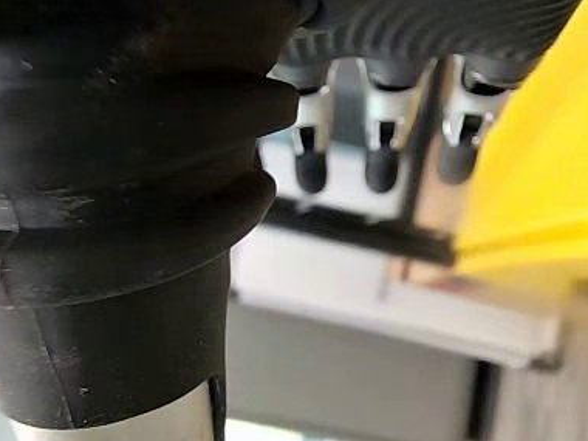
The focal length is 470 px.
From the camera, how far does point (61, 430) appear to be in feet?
0.247

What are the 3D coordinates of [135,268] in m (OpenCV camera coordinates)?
(-0.020, 0.006, 0.061)

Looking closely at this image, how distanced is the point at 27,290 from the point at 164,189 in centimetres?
2.1

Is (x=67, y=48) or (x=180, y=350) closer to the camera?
(x=67, y=48)

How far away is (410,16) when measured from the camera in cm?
8.9

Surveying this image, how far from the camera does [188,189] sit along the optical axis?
64 millimetres

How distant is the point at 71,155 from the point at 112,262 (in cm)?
1.4

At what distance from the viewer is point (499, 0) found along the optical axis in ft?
0.278

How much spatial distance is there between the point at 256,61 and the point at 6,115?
0.101 ft

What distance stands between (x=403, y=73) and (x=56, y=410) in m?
0.098

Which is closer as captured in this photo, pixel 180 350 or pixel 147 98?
pixel 147 98

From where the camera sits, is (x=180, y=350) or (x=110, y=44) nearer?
(x=110, y=44)

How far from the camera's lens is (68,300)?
0.204ft

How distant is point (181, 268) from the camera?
6.5 centimetres

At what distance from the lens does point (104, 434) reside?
7.7cm

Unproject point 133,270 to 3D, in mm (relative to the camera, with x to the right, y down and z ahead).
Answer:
(-21, 6, 61)

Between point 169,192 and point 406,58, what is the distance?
0.065 meters

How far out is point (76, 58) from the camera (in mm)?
51

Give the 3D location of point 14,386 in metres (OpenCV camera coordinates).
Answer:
(-0.042, 0.025, 0.072)

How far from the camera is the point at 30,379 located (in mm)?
71
